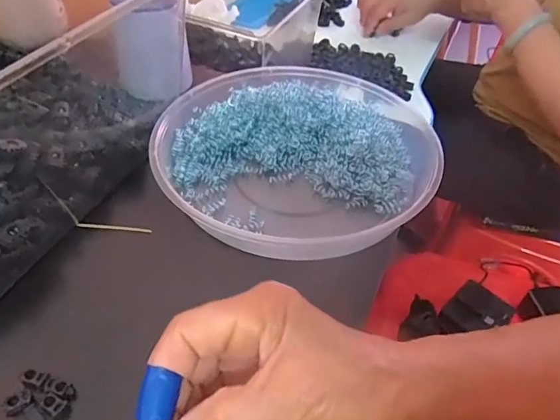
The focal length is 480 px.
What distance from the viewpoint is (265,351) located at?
8.17 inches

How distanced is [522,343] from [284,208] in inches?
7.90

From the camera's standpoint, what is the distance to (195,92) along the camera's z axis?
0.45 m

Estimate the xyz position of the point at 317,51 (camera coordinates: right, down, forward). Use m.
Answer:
(0.060, -0.253, 0.772)

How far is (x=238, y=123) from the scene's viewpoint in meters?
0.45

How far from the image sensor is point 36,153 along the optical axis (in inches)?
14.57

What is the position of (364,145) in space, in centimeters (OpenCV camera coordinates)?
(7.4, -5.6, 42.1)

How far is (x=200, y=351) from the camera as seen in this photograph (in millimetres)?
209

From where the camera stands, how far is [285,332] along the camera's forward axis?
20.7cm

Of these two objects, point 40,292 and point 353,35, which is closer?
point 40,292

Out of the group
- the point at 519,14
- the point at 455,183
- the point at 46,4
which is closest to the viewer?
the point at 46,4

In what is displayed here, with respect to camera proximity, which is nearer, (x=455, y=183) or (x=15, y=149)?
(x=15, y=149)

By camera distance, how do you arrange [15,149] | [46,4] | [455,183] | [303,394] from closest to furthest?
[303,394], [15,149], [46,4], [455,183]

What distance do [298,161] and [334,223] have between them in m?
0.07

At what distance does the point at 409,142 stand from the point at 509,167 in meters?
0.38

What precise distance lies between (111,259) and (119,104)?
0.15 metres

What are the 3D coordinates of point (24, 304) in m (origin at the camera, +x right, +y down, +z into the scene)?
(-0.188, 0.069, 0.364)

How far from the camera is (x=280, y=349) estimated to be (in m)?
0.20

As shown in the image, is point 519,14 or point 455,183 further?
point 455,183

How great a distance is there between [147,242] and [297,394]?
235mm

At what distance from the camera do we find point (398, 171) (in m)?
0.41

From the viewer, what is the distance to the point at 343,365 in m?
0.20
